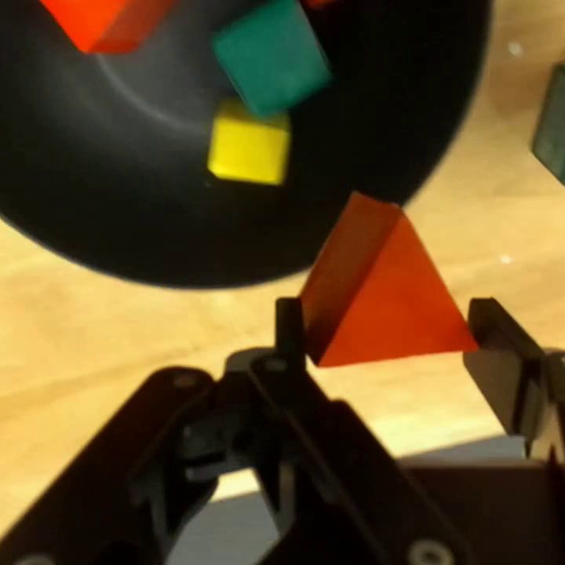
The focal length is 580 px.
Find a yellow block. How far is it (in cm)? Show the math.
Pixel: (248, 151)
Opposite edges: (212, 137), (288, 148)
Apparent span = sqrt((288 - 212)**2 + (148 - 137)**2) = 77 px
True span ~ 2.9 cm
Distance from the camera = focal length * true span / apparent span = 580 * 2.9 / 77 = 21.8 cm
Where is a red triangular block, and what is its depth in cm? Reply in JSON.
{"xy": [380, 312], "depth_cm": 15.0}
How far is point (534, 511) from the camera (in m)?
0.085
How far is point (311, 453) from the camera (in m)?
0.089
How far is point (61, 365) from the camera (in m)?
0.327
